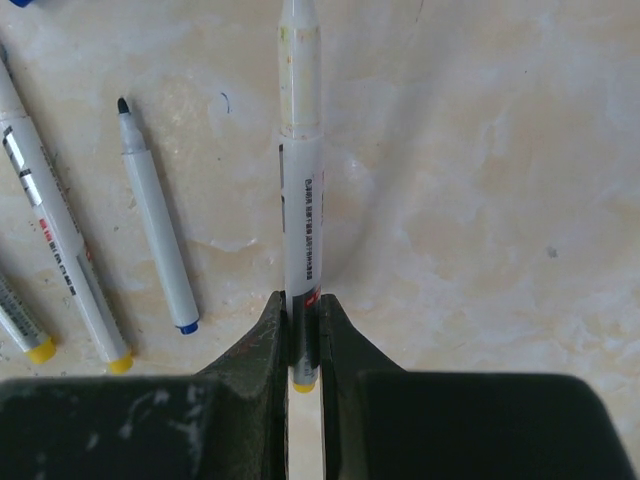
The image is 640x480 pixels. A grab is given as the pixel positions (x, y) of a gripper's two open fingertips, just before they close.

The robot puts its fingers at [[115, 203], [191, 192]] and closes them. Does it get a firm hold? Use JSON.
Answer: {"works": true}

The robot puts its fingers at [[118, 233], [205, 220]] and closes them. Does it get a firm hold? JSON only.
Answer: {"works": true}

